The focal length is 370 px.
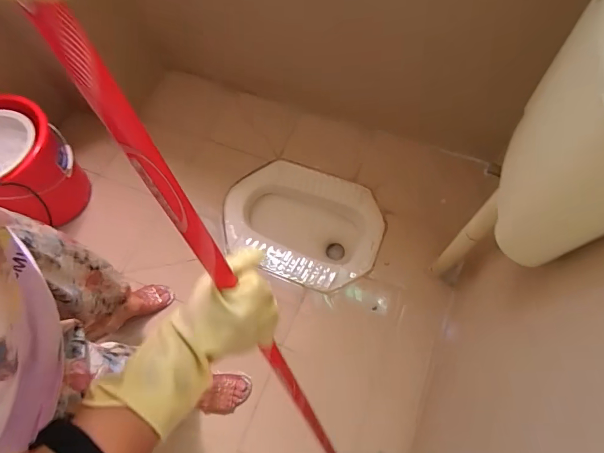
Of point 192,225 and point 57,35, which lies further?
point 192,225

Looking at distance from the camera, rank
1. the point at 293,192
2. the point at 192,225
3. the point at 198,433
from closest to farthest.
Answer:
the point at 192,225 < the point at 198,433 < the point at 293,192

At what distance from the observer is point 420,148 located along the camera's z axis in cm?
133.8

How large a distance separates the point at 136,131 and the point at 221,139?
47.71 inches

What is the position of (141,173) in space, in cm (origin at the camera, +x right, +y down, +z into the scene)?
(-11.8, -3.9, 27.5)

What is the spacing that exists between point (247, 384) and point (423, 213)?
79.5cm

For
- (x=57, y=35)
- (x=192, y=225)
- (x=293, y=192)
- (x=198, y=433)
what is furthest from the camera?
(x=293, y=192)

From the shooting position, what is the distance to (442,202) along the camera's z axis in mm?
1280

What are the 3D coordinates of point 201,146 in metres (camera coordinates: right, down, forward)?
(-0.382, -0.304, 1.416)

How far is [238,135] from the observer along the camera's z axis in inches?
56.60

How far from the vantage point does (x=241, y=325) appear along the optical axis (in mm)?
360

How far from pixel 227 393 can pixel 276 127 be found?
950 millimetres

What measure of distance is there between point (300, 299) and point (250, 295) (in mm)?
821

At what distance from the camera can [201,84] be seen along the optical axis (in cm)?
146.6

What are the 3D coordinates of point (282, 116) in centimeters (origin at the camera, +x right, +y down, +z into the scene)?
(-7.8, -43.4, 147.0)

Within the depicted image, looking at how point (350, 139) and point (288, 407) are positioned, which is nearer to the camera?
point (288, 407)

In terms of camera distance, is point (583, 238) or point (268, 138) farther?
point (268, 138)

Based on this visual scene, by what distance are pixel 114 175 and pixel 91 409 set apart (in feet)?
4.182

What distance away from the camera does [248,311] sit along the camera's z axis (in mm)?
364

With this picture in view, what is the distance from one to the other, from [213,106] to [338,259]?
0.765 meters

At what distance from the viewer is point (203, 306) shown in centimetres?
36.9

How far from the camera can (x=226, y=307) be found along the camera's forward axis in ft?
1.185

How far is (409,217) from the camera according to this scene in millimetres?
1303
